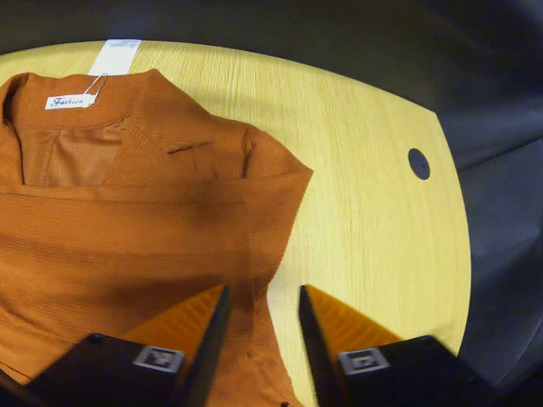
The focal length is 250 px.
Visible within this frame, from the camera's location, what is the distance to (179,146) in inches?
7.98

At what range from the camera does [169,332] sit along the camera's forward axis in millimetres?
84

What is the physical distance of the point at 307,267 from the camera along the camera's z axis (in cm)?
23.5

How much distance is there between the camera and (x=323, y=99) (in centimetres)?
27.0

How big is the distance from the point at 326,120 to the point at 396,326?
11.68 inches

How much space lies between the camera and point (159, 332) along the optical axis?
3.20 inches

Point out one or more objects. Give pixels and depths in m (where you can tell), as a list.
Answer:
- garment (102, 216)
- white tag (70, 101)
- table (382, 232): 0.268 m

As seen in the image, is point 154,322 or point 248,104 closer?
point 154,322

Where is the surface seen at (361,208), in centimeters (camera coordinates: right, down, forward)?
(10.2, 0.8, 26.8)

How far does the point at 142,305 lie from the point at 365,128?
1.061 feet

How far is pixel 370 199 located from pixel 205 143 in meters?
0.194

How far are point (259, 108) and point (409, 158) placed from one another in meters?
0.223

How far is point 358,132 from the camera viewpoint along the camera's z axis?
280 mm

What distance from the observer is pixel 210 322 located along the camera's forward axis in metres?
0.100

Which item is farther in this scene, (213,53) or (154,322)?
(213,53)

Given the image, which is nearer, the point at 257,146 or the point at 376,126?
the point at 257,146

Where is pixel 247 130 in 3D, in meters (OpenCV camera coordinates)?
(-0.022, -0.078, 0.223)

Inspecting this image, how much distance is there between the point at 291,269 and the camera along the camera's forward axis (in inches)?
9.05
